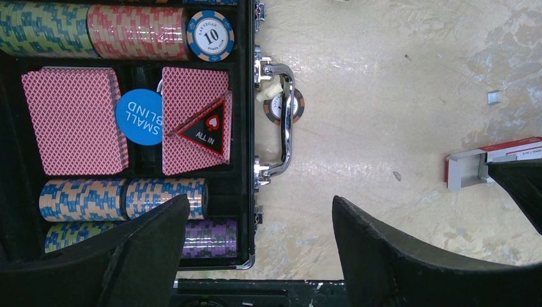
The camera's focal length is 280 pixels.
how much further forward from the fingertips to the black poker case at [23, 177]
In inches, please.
2.3 inches in the pointing direction.
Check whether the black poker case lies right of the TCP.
no
